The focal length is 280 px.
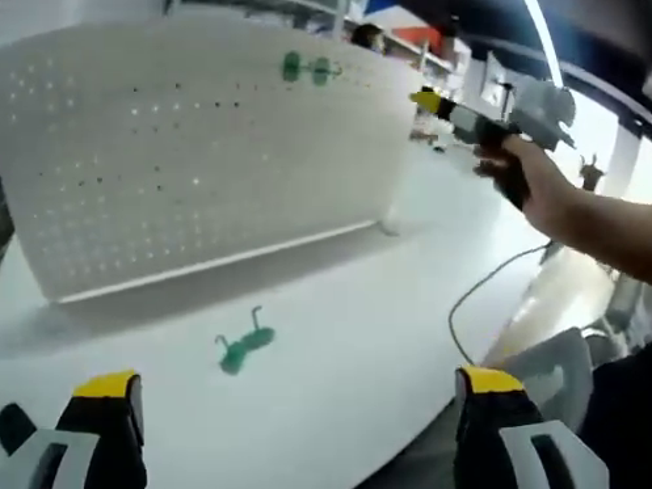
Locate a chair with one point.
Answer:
(554,375)

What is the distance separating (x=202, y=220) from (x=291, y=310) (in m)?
0.183

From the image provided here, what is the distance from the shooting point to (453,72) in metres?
3.711

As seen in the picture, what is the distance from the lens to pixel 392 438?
0.836 ft

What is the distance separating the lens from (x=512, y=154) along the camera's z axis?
0.780ft

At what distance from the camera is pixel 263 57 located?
0.954 ft

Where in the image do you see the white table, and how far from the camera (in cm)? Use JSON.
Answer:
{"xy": [331, 370], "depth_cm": 32.2}

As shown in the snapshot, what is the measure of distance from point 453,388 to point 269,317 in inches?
11.00

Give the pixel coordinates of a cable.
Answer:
(476, 286)

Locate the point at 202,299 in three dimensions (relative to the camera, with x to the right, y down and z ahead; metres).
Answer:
(-0.176, 0.080, 0.369)

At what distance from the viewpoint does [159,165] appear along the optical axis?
28.9 centimetres

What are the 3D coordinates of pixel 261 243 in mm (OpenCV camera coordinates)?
(-111, -2, 473)

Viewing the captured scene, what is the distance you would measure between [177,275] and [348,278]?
11.12 inches

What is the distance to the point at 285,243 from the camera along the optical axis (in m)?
0.509

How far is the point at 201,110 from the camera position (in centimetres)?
28.5

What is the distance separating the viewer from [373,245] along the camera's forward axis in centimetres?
58.1

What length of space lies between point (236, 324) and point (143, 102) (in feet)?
0.995

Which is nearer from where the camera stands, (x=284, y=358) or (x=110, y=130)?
(x=110, y=130)

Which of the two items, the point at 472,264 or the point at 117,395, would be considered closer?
the point at 117,395

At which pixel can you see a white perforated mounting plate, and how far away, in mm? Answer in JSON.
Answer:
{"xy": [200, 148], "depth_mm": 313}

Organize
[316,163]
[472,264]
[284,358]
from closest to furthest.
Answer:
[284,358] < [316,163] < [472,264]
